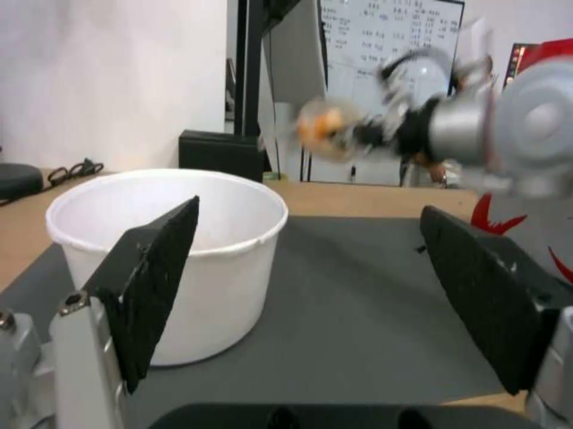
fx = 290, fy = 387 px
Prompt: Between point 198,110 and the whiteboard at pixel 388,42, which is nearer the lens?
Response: point 198,110

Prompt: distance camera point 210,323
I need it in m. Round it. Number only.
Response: 0.26

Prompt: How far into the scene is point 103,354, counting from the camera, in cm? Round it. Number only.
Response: 7

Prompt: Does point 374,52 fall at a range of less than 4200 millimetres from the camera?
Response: Yes.

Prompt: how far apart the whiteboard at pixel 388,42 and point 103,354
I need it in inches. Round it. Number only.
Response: 130

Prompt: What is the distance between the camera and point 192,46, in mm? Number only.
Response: 748

